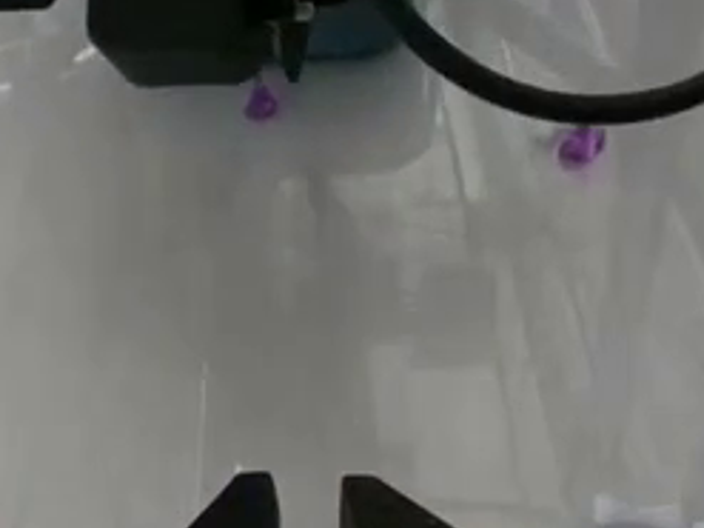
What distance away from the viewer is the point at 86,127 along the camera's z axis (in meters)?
0.439

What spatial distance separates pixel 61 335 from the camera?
0.346 metres

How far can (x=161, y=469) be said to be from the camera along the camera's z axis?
11.77 inches

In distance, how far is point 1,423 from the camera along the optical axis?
318 mm

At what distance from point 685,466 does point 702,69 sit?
0.194 meters

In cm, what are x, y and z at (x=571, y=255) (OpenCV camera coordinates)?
(7.7, -0.2, 34.8)

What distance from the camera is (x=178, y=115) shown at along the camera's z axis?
436 millimetres

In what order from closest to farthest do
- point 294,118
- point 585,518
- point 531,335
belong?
point 585,518
point 531,335
point 294,118

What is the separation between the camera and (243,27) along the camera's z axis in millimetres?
272

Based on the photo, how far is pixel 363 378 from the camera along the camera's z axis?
318 millimetres

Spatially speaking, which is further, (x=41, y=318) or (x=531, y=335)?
(x=41, y=318)

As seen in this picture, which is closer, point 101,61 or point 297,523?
point 297,523

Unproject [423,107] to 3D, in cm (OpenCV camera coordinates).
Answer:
(2.9, -6.7, 41.9)

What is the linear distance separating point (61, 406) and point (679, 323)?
215mm

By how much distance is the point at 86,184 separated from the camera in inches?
16.12

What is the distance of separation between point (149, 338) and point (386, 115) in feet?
0.491

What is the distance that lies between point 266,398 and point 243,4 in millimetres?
128

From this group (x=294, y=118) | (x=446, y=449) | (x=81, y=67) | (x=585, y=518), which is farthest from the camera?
(x=81, y=67)

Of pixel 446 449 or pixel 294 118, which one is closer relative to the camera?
pixel 446 449

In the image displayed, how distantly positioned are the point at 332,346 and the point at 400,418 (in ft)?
0.130

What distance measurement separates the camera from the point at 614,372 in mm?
310

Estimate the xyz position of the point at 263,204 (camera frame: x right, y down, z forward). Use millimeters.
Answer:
(-38, -24, 387)

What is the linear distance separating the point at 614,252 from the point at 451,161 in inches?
3.12
